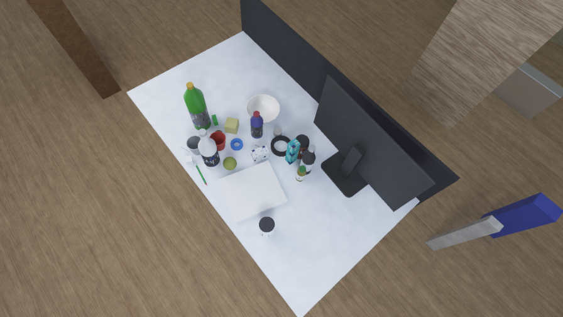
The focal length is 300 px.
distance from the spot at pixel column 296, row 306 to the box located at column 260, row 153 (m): 0.68
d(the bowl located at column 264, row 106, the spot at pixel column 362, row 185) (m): 0.66
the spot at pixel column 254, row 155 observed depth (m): 1.43
